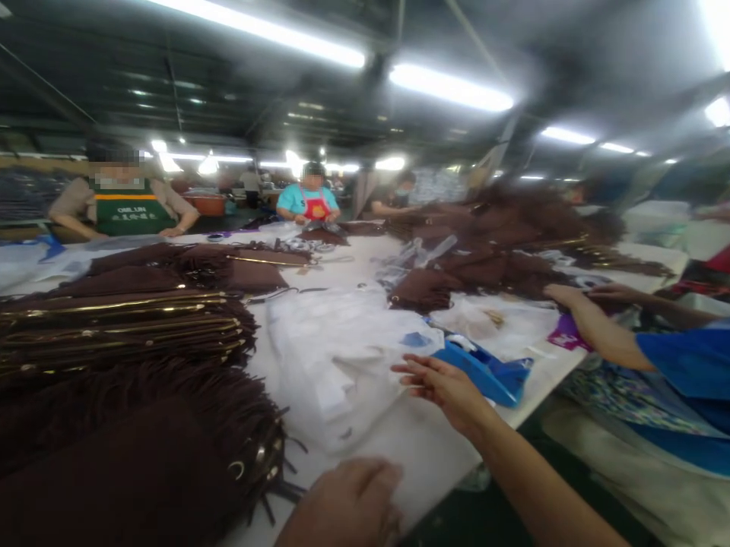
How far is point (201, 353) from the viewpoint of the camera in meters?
0.40

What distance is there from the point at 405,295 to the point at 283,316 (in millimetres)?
362

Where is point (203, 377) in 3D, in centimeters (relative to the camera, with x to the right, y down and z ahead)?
(-24.7, 21.1, 33.2)

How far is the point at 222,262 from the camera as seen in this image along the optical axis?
2.680 feet

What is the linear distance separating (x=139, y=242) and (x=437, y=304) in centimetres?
147.2

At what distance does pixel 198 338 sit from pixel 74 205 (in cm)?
160.0

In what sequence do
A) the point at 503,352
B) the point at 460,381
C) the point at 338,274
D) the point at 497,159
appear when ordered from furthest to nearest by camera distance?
the point at 497,159
the point at 338,274
the point at 503,352
the point at 460,381

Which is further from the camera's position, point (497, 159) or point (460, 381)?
point (497, 159)

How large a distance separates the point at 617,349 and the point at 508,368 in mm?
343

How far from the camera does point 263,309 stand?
64.1 cm

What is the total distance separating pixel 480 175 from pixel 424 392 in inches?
92.46

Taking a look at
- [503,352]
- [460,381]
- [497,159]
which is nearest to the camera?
[460,381]

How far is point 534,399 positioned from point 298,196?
80.33 inches

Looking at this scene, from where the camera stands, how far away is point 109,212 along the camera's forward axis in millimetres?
1209

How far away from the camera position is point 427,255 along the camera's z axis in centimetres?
100.3

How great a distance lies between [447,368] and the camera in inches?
14.64

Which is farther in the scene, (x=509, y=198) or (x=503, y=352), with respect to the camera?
(x=509, y=198)

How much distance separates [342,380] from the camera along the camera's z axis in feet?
1.42

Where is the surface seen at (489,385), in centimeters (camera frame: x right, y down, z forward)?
(21.3, 25.8, 43.3)

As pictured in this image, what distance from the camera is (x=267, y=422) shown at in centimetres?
30.5

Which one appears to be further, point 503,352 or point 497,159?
point 497,159

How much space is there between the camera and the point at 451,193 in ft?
15.37

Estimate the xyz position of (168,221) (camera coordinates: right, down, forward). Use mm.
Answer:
(-1314, -460, 1460)
